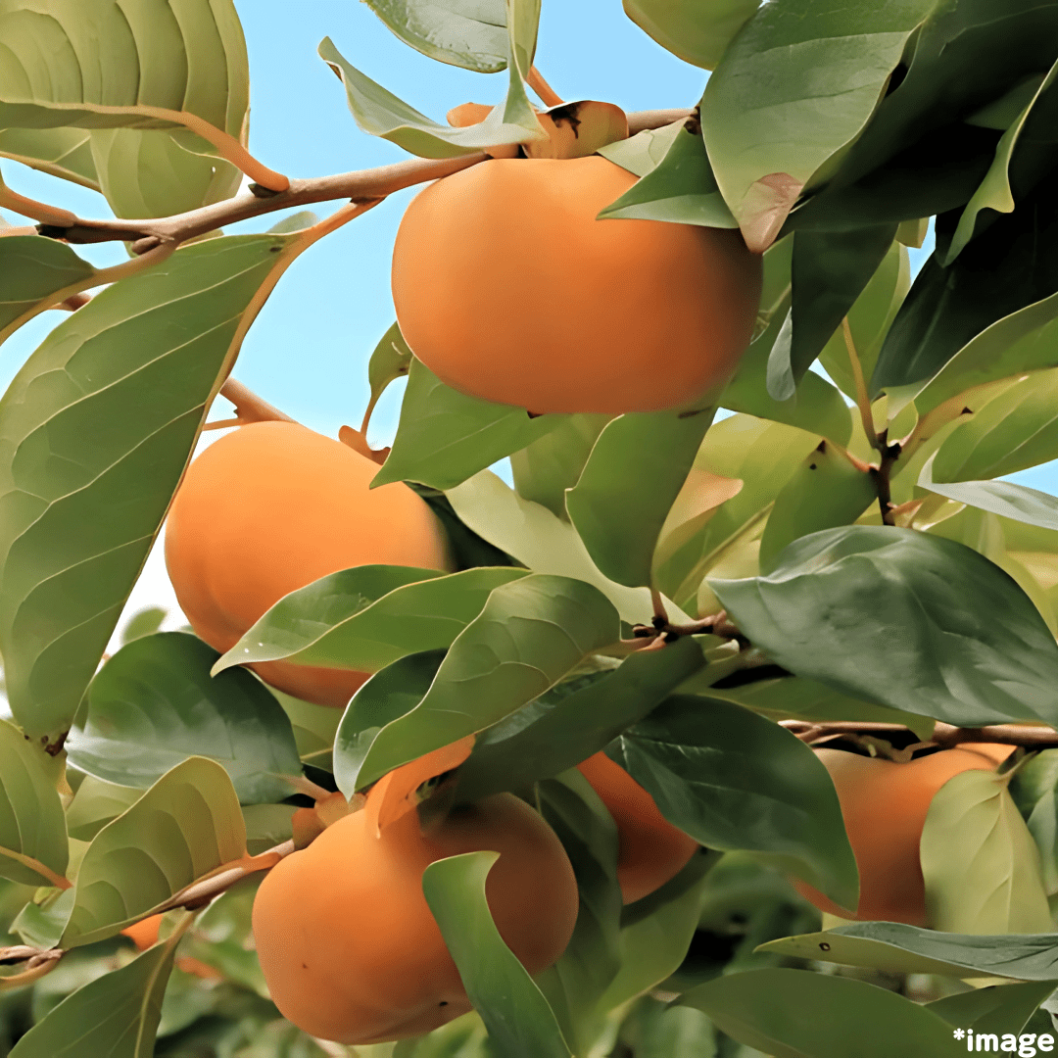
the large green leaf located at <368, 617> to the ripe persimmon located at <567, 292> dist - 10.6cm
the ripe persimmon located at <567, 292> camera distance - 34.1cm
sensor-to-large green leaf located at <368, 617> distance - 40.7cm
